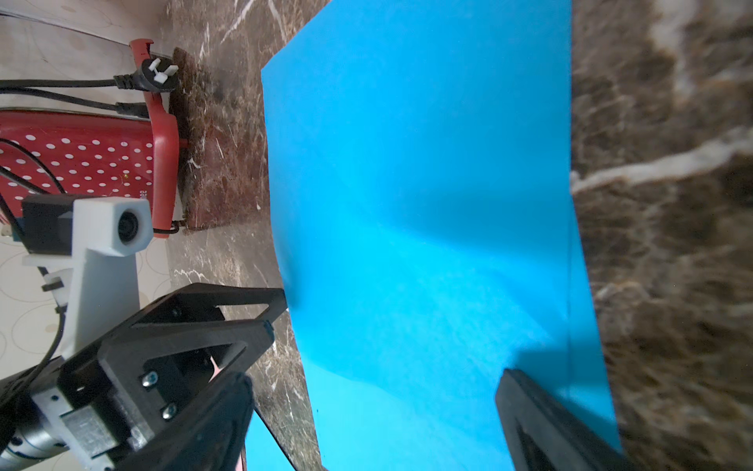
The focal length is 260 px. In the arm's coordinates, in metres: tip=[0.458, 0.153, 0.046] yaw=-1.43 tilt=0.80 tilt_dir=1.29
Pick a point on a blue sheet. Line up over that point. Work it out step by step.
Blue sheet: at (417, 95)
Where the gripper would land: (428, 344)
Error right in the picture ≈ -0.009 m
Error up in the picture ≈ 0.100 m
Picture right, in the arm's axes = (cos(yaw), sin(yaw)) = (cos(-1.43), sin(-1.43)) = (0.140, -0.990)
Picture up, in the arm's axes = (-sin(yaw), cos(yaw)) = (0.990, 0.140)
Move = error right × picture right + error up × picture up = -0.009 × (0.140, -0.990) + 0.100 × (0.990, 0.140) = (0.098, 0.023) m
Target = tip + move = (0.458, 0.153) + (0.098, 0.023) = (0.556, 0.176) m
Distance to move = √(0.098² + 0.023²) = 0.101 m
Lined up before the move (within 0.02 m)? 0.101 ≥ 0.02, so no
